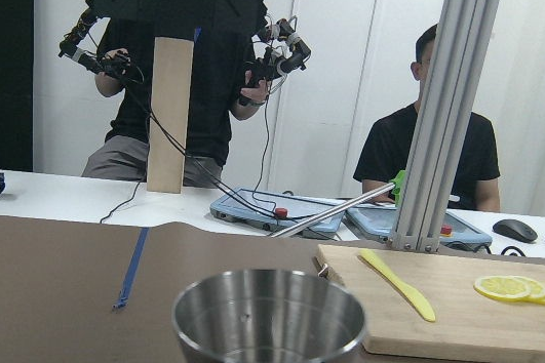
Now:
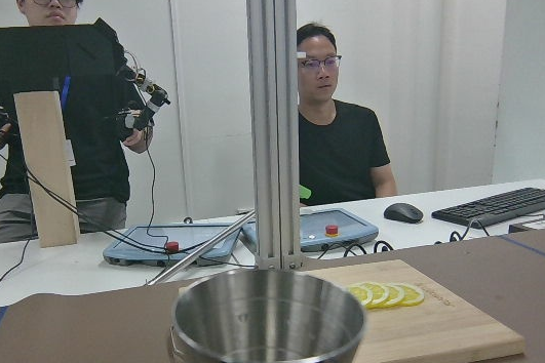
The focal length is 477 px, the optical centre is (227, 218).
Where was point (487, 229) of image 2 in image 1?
out of view
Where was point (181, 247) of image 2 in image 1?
[288, 215]
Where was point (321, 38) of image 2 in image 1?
hidden
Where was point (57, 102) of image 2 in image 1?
[192, 52]
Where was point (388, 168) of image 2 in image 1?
[495, 184]
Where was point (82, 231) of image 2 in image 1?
[184, 184]
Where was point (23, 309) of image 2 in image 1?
[164, 232]
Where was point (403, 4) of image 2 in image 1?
[538, 20]
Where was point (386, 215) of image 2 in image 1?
[495, 229]
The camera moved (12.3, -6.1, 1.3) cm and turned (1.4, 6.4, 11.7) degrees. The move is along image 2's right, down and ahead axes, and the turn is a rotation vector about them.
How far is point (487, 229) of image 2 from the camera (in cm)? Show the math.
Same point in image 1: out of view, so can't triangulate
Depth ≈ 117.9 cm
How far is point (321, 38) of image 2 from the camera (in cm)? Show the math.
Same point in image 1: hidden, so can't triangulate
Depth ≈ 164.9 cm
